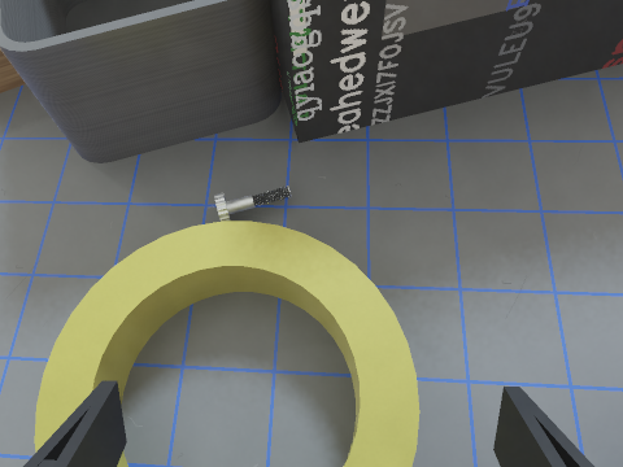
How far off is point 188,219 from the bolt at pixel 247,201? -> ~1.0 inches.
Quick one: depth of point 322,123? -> ~8.0 inches.
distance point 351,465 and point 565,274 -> ~3.9 inches.
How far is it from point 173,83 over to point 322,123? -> ~2.3 inches.
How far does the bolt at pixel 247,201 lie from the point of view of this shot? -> ~7.5 inches.
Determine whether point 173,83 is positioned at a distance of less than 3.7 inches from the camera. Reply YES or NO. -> NO.
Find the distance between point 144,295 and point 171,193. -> ~2.2 inches.
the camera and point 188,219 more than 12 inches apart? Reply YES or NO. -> NO.
